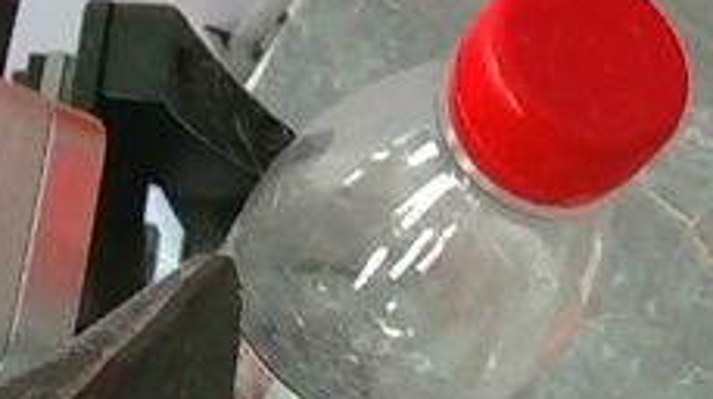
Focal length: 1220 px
width (the red cap @ <568, 88>)	33mm
depth of the red cap @ <568, 88>	161mm
d(the red cap @ <568, 88>, the bottle @ <415, 247>)	45mm
